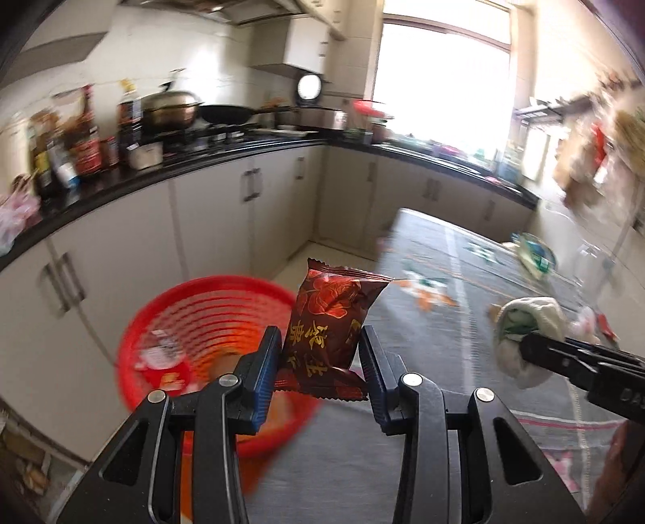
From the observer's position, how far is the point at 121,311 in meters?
0.53

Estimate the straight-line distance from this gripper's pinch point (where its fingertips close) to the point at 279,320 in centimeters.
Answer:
15.7

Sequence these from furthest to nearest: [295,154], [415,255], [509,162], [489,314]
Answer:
[509,162]
[295,154]
[415,255]
[489,314]

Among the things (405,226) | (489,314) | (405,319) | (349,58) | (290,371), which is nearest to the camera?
(290,371)

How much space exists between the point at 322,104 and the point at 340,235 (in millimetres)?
1180

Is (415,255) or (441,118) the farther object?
(441,118)

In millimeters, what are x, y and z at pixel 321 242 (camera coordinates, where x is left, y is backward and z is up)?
(-7, -1848, 195)

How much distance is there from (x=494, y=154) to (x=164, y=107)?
6.916 feet

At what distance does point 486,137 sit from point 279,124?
1.62m

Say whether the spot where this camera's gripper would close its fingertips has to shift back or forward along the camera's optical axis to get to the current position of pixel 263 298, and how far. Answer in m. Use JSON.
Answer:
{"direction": "forward", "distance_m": 0.152}

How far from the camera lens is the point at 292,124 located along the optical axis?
1521 mm

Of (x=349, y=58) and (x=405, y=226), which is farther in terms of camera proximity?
(x=349, y=58)

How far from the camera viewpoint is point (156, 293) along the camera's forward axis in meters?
0.65

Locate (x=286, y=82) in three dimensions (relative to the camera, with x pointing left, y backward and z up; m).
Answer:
(0.278, -1.569, 1.504)

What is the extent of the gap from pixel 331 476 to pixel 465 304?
0.943 feet

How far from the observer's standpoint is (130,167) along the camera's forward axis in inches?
20.40

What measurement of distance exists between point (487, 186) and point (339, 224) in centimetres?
104.4

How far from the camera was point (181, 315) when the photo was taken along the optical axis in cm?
26.0

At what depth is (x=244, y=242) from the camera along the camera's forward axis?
3.446 ft

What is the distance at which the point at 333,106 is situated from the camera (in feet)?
5.79

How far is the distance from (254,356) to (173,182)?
0.69m

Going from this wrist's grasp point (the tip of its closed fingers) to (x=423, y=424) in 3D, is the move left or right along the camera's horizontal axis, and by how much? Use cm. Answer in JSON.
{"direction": "right", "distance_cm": 2.9}

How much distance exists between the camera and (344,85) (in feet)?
5.38

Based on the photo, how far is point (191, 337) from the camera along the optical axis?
0.28 m

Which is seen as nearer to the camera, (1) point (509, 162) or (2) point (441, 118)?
(1) point (509, 162)

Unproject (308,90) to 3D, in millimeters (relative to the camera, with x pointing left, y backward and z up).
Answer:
(86, -1394, 1234)

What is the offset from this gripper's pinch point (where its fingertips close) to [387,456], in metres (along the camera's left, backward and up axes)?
(-0.050, -0.010, -0.105)
